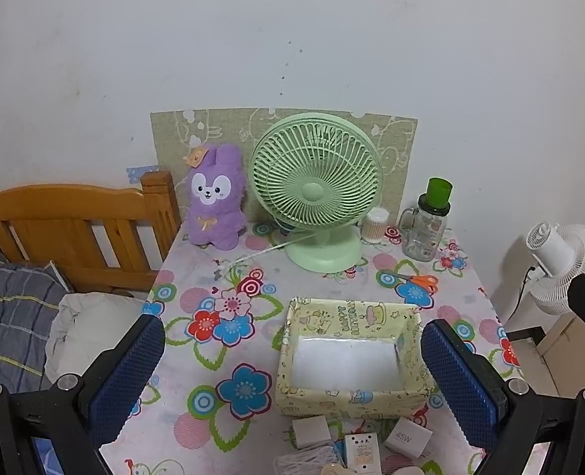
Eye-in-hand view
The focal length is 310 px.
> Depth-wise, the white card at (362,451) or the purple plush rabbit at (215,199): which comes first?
white card
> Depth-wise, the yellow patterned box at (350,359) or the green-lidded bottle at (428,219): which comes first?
yellow patterned box
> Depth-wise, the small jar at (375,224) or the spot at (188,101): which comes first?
spot at (188,101)
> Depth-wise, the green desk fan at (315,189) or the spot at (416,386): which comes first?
spot at (416,386)
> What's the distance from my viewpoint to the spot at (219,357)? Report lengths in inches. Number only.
18.4
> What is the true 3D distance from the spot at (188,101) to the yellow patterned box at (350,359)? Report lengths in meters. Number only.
0.592
